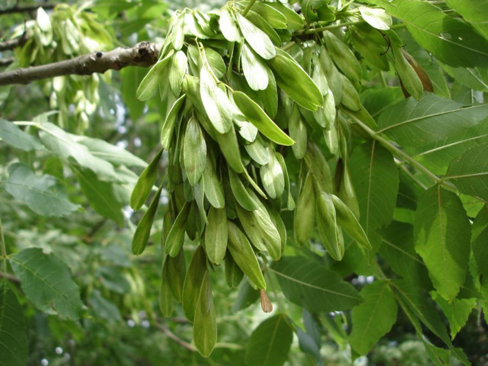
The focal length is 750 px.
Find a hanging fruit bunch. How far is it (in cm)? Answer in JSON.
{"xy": [62, 47], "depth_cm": 61.1}
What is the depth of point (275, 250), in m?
0.358
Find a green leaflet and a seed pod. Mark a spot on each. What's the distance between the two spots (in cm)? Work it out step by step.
Green leaflet: pixel (443, 239), depth ≈ 39.1 cm
Seed pod: pixel (205, 320), depth ≈ 37.0 cm
Gap across the image ≈ 12.8 cm
Depth gap = 39.1 - 37.0 = 2.1 cm
Total distance = sqrt(gap across the image^2 + depth gap^2) = sqrt(12.8^2 + 2.1^2) = 13.0 cm
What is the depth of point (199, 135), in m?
0.360
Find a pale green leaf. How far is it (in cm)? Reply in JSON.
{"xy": [372, 316], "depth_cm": 47.8}
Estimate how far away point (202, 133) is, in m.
0.364
